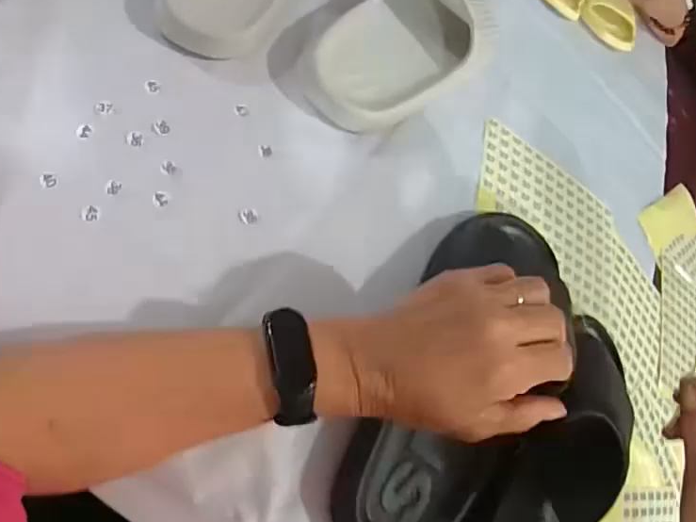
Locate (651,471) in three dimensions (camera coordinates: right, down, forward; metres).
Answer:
(0.306, 0.170, 0.477)

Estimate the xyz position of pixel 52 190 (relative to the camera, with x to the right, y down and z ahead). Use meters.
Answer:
(-0.170, -0.047, 0.310)

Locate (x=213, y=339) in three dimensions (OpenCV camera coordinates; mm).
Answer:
(-61, 36, 258)

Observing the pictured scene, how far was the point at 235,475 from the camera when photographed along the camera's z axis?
1.007 feet

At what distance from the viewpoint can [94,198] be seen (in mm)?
319

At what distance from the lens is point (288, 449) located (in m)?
0.321

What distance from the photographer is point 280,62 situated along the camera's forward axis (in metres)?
0.418

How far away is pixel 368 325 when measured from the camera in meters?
0.291

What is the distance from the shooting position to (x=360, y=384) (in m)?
0.285

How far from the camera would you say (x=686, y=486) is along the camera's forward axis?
0.297 m

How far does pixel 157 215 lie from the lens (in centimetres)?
33.3

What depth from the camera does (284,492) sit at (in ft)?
1.028
